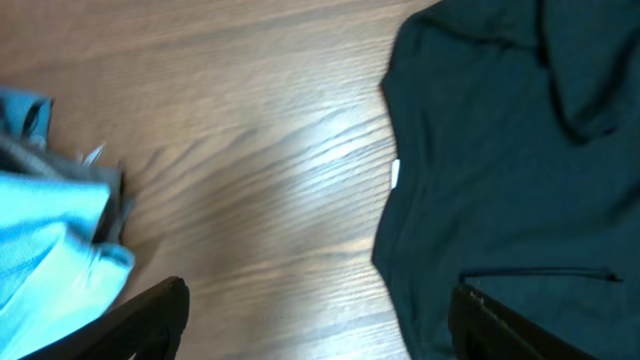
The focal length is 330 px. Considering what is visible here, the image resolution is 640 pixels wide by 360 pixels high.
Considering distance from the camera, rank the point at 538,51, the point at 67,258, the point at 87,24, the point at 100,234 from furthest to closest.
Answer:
the point at 538,51 > the point at 87,24 > the point at 100,234 > the point at 67,258

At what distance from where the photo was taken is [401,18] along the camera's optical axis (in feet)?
0.988

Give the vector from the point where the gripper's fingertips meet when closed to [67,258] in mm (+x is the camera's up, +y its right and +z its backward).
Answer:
(-9, -138, -80)

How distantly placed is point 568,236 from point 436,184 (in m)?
0.148

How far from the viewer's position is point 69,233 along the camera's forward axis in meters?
0.180

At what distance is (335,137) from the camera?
29.7 cm

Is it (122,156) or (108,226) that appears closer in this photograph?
(108,226)

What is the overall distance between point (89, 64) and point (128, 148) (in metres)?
0.078

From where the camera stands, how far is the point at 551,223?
0.318m

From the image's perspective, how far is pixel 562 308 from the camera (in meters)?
0.320

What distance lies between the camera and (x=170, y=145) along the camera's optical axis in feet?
0.926

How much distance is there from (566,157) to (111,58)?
0.434 metres

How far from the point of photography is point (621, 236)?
0.326 meters

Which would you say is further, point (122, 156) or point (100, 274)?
point (122, 156)

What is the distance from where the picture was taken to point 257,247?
291mm

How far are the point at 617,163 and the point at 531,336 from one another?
37.1 cm

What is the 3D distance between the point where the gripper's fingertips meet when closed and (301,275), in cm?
20.7

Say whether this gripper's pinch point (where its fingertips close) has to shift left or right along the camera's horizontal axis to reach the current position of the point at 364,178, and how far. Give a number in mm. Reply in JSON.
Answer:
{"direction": "right", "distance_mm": 40}

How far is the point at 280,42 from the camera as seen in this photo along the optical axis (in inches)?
11.44

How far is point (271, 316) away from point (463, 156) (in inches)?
9.15

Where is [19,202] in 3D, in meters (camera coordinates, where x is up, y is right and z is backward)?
(-0.011, -0.158, -0.168)

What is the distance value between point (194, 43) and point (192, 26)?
0.015 meters

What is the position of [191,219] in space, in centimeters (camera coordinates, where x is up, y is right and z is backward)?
(-3.4, -11.4, -28.5)

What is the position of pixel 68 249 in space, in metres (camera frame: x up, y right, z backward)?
(-0.038, -0.139, -0.176)

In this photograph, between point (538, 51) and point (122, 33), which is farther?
point (538, 51)

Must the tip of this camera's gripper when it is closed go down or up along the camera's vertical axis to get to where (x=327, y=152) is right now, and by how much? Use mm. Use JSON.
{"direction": "up", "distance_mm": 59}

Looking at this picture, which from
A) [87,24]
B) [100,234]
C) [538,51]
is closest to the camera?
[100,234]
